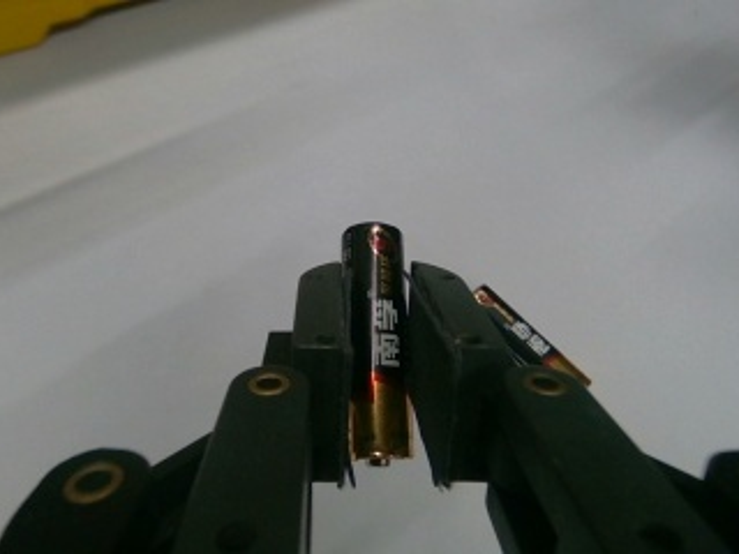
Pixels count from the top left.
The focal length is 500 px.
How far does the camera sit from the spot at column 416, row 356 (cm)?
about 9.3 cm

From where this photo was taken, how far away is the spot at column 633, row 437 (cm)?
about 18.4 cm

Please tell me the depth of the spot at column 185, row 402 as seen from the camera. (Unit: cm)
about 15.5 cm

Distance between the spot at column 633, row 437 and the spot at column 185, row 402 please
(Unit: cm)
about 15.4 cm

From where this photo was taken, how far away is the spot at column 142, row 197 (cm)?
about 19.3 cm

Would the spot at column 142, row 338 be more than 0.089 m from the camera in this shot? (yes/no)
yes

